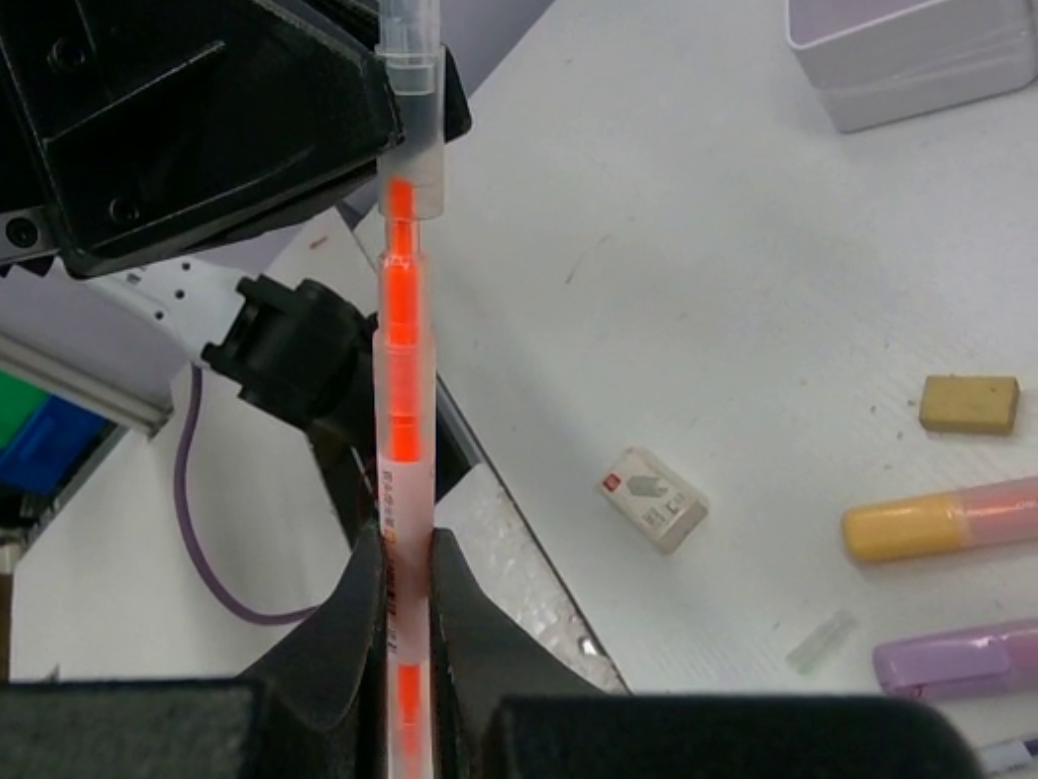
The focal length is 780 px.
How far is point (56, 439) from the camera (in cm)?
106.3
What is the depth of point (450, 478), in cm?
51.6
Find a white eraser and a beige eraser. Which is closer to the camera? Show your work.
White eraser: at (666, 508), depth ≈ 39.4 cm
Beige eraser: at (961, 405), depth ≈ 32.4 cm
Depths: 32.4 < 39.4
Answer: beige eraser
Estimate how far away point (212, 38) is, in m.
0.121
